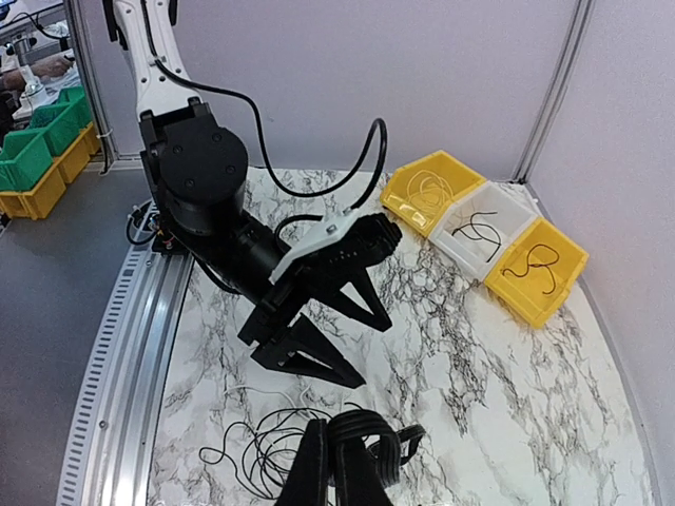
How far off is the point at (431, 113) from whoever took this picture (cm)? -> 74.0
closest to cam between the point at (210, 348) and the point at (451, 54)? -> point at (210, 348)
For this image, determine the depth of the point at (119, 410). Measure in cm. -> 38.8
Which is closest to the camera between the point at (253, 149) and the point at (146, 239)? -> point at (146, 239)
